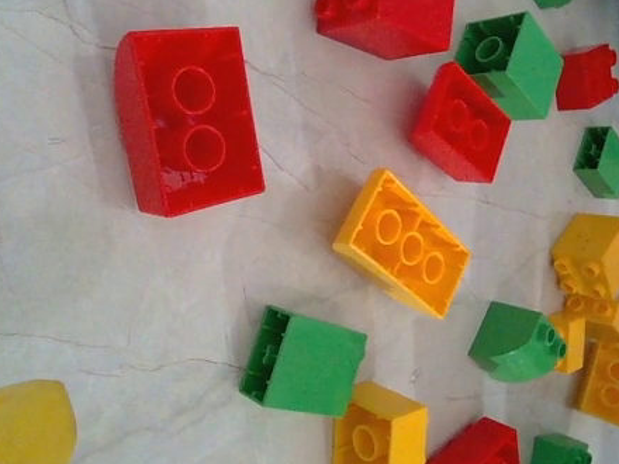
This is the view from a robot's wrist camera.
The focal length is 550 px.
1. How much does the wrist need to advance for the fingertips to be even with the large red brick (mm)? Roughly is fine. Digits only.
75
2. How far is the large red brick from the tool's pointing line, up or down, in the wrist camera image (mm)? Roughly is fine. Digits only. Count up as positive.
26
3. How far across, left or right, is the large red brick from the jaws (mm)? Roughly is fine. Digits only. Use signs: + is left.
43
